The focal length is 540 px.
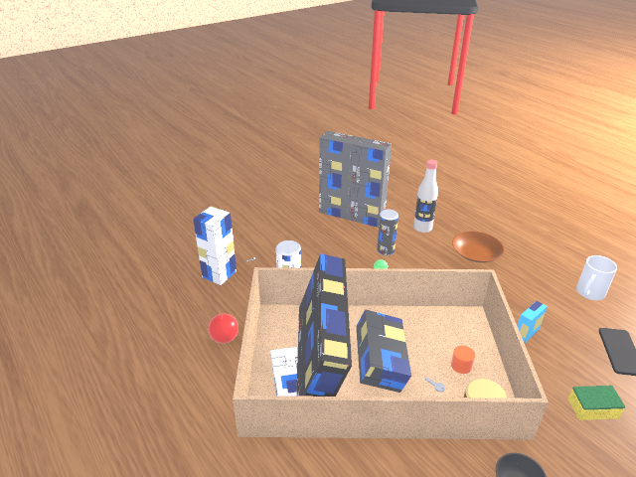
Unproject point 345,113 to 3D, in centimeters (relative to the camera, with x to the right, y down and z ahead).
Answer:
(12.5, -56.9, 245.0)

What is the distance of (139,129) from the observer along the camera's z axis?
2298 millimetres

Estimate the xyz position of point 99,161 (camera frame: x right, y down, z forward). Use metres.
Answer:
(-0.836, -0.295, 2.060)

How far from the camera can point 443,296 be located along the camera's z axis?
138.8 centimetres

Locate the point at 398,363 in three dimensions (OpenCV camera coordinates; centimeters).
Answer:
(17.6, 27.0, 116.5)

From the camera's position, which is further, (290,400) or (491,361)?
(491,361)

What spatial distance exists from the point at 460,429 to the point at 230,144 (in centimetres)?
149.4

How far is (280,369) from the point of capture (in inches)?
46.79

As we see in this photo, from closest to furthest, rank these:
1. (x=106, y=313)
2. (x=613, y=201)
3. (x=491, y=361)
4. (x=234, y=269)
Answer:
(x=491, y=361), (x=106, y=313), (x=234, y=269), (x=613, y=201)

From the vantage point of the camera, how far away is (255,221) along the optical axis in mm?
1733

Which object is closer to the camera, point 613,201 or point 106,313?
point 106,313

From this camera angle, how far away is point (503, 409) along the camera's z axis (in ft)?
3.396

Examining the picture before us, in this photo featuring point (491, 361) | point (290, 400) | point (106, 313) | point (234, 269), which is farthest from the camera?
point (234, 269)

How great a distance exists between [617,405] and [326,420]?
605mm

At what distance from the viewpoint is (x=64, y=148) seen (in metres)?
2.148

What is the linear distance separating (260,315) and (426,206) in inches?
24.22

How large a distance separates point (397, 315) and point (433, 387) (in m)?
0.233

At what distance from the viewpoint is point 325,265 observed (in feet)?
3.862

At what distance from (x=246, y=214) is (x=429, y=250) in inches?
23.66

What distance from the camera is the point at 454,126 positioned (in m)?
2.341

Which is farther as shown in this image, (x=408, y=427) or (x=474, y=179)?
(x=474, y=179)

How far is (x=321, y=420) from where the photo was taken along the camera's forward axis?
105.9cm

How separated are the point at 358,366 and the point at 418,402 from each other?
239 mm
